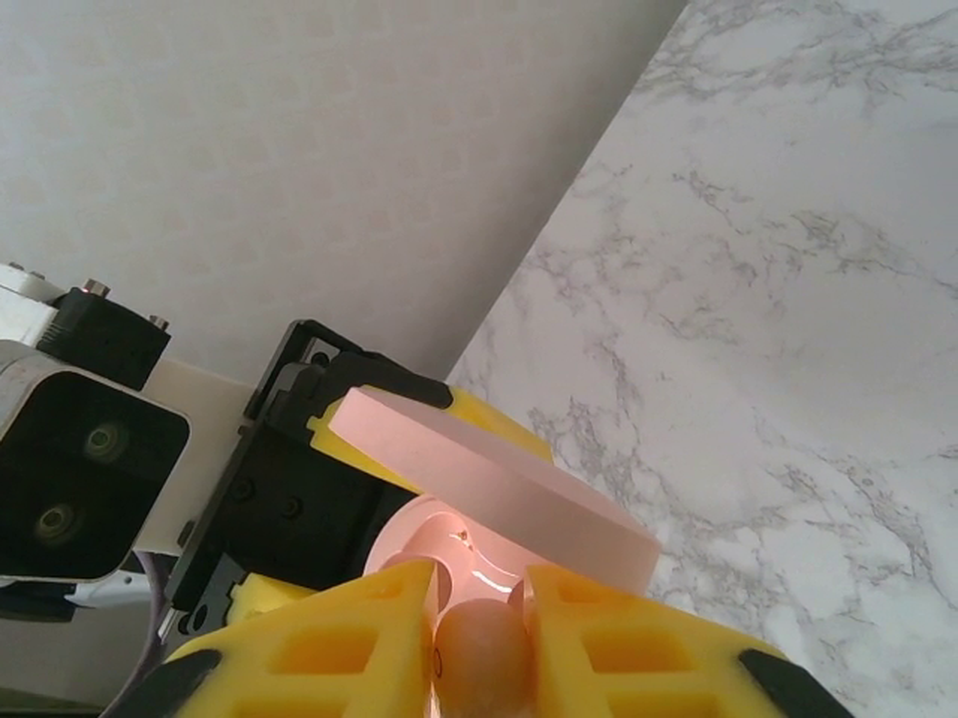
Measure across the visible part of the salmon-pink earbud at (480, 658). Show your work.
Actual span ≈ 1.2 cm
Opposite edges: (437, 658), (532, 658)
Span in the image = 532 − 437 = 95 px
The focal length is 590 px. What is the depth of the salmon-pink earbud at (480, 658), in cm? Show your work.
Distance = focal length × actual span / span in the image = 590 × 1.2 / 95 = 7.5 cm
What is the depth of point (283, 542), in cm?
16.3
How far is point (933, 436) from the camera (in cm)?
31.7
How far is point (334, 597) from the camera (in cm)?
7.7
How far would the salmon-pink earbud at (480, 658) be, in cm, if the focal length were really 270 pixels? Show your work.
Distance = focal length × actual span / span in the image = 270 × 1.2 / 95 = 3.4 cm
